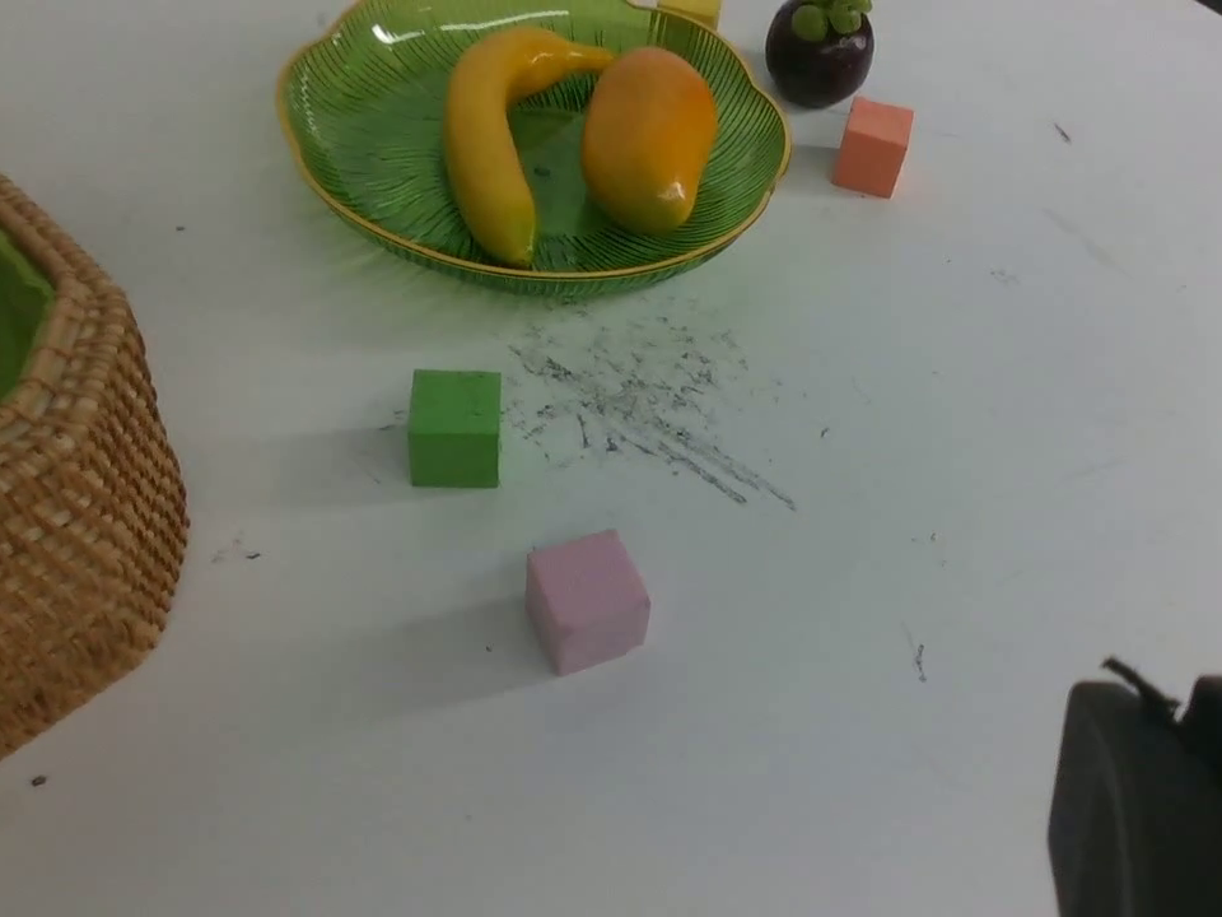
**Question:** If the photo is rotated 180 degrees, on which side of the orange cube located at 880,122 does the banana appear, right or left?
**Answer:** right

**Question:** Leave the rightmost of the two items and take the other. Which one gets taken, the banana or the orange cube located at 880,122?
**Answer:** the banana

**Question:** If the mango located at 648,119 rested centered on top of the orange cube located at 880,122, would it hide the orange cube located at 880,122 from a camera looking straight down?
**Answer:** yes

**Question:** Is the mango more likely than the orange cube located at 880,122 to fit entirely within the robot hand?
**Answer:** no

